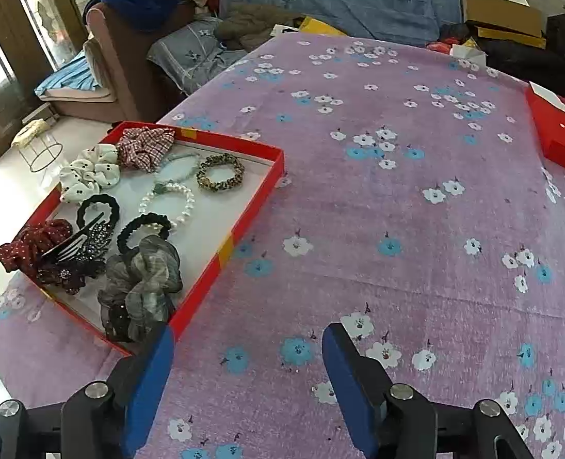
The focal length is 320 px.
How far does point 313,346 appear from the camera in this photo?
24.0 cm

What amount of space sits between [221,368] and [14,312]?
0.265m

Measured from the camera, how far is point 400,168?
358 millimetres

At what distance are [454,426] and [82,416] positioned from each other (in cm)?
9.6

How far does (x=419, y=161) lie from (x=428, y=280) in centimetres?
16.6

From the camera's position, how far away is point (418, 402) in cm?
6.9

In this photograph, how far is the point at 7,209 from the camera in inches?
66.25

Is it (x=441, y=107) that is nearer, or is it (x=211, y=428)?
(x=211, y=428)

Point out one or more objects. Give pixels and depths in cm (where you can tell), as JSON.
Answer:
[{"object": "red tray", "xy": [253, 210], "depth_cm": 31.8}, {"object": "pearl bracelet", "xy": [167, 202]}, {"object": "white scrunchie", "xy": [88, 172], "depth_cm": 34.5}, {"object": "grey scrunchie", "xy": [144, 285], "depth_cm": 21.4}, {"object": "leopard bracelet", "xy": [221, 172]}]

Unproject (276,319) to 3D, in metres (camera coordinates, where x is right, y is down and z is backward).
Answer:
(-0.004, 0.075, -0.258)

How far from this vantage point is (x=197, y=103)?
48.6 cm

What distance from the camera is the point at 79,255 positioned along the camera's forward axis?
26.7 centimetres

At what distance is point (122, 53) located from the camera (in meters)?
1.424

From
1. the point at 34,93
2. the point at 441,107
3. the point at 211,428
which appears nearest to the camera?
the point at 211,428

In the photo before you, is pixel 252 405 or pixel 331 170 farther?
pixel 331 170

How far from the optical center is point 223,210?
33.0 centimetres

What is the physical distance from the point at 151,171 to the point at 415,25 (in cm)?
150.5

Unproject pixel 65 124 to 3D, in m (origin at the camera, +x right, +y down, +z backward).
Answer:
(-1.935, -0.996, -2.281)
